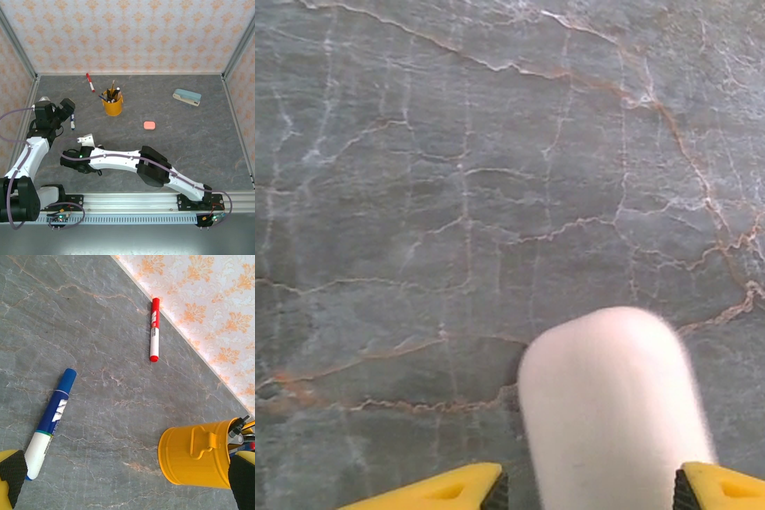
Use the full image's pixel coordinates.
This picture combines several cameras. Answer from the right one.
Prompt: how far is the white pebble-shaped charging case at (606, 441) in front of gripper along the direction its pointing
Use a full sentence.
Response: Looking down the gripper's axis, the fingertips are behind the white pebble-shaped charging case at (606, 441) by 0.025m.

